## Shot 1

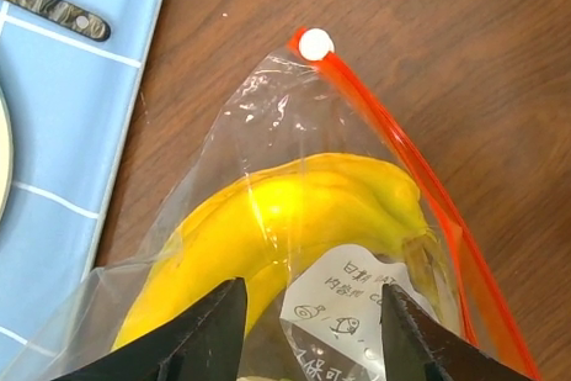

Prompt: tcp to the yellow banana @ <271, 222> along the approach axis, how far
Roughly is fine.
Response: Around 5 cm.

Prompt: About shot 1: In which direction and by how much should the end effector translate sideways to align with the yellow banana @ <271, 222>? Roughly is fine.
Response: 2 cm left.

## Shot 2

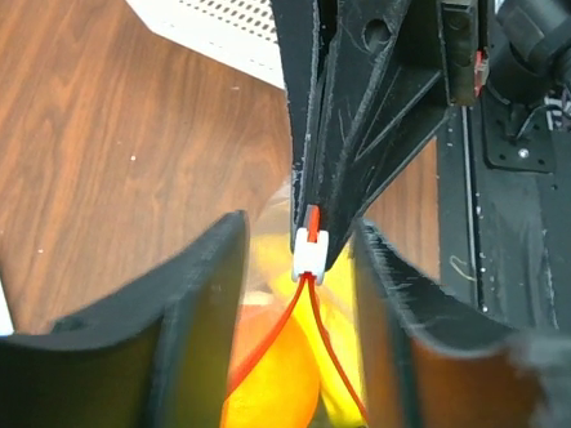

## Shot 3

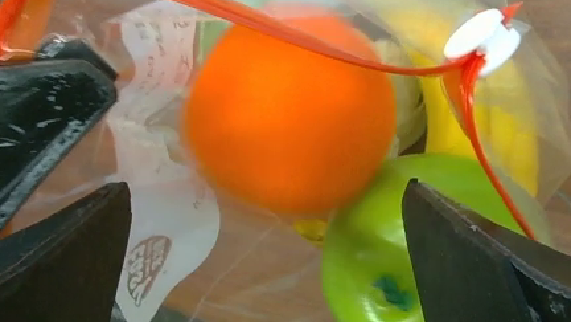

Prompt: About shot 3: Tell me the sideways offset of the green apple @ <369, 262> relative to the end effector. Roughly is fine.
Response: 4 cm right.

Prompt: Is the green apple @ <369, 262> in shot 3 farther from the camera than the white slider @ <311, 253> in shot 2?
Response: Yes.

